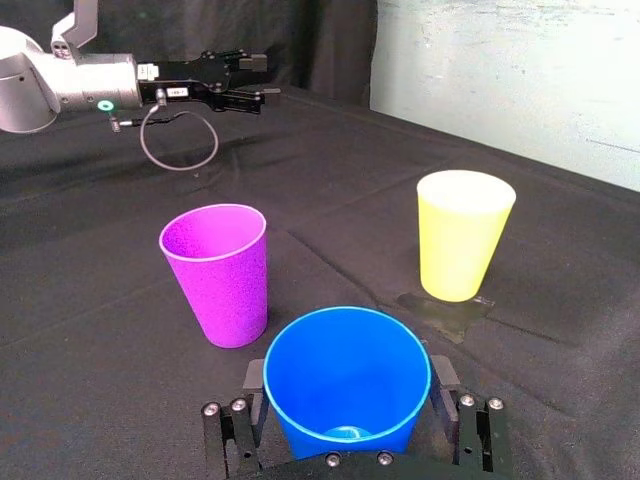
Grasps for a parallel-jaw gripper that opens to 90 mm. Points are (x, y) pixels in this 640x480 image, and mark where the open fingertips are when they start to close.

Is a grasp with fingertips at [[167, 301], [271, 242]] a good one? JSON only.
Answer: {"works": true}

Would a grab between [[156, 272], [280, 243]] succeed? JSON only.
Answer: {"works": true}

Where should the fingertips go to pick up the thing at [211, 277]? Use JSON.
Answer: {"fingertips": [[154, 284], [286, 253]]}

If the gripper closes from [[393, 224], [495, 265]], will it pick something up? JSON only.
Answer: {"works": true}

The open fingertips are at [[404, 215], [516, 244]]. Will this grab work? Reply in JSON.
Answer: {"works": true}

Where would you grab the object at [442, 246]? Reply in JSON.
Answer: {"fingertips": [[399, 219], [522, 237]]}

